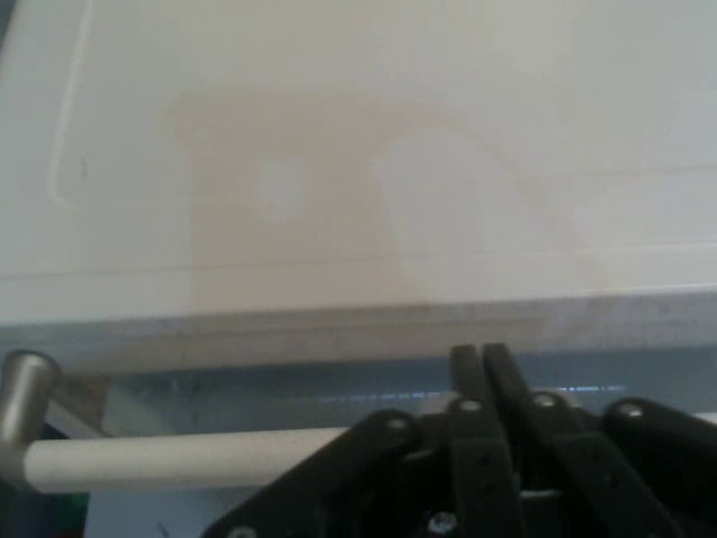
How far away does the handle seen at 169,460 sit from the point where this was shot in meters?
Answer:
Looks like 0.231 meters.
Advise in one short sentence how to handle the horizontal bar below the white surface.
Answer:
Grip the bar firmly around its middle and pull it steadily.
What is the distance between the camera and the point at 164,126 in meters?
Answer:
That's 0.267 meters.
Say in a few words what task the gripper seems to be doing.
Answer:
Reaching for an appliance's handle
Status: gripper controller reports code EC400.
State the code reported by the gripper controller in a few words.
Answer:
EC400
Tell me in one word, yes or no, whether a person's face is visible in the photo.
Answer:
No
